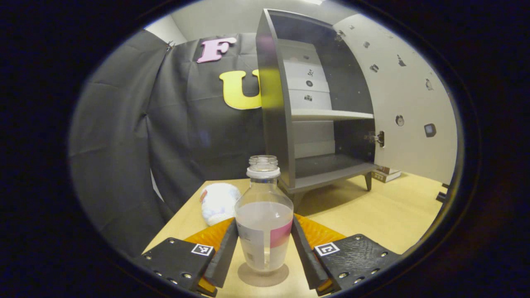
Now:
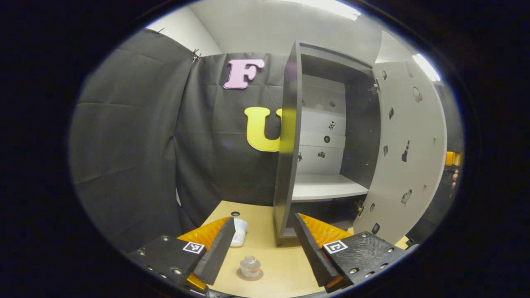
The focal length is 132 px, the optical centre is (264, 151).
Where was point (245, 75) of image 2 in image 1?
[218, 50]
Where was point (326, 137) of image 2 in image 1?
[308, 82]
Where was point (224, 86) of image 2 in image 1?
[198, 61]
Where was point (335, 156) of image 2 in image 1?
[322, 100]
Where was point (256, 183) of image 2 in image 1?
[242, 150]
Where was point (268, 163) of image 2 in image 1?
[250, 124]
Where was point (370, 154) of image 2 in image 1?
[358, 82]
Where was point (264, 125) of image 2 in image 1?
[241, 85]
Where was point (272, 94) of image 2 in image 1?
[246, 60]
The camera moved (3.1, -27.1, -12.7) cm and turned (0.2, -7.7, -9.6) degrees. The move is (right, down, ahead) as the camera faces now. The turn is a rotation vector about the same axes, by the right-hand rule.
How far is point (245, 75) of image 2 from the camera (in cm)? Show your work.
Same point in image 1: (218, 50)
Lens distortion: too large to triangulate
Estimated depth ≈ 83.9 cm
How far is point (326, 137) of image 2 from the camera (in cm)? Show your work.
Same point in image 1: (308, 82)
Lens distortion: too large to triangulate
Estimated depth ≈ 68.3 cm
